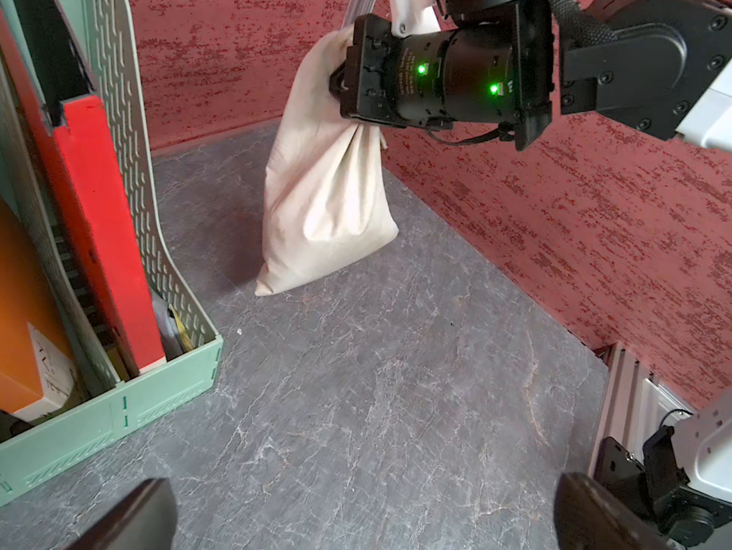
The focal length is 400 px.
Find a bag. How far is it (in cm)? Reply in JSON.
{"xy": [327, 220], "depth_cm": 37.0}
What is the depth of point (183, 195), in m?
0.55
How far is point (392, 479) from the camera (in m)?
0.43
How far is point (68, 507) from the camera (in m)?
0.31
